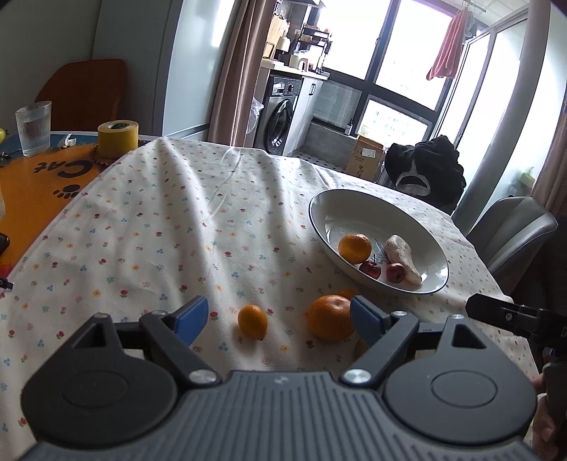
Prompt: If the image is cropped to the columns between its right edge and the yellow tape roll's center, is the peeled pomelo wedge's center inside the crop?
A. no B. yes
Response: B.

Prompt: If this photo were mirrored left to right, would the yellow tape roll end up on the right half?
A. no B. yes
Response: B.

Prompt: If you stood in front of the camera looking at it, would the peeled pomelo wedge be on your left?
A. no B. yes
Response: B.

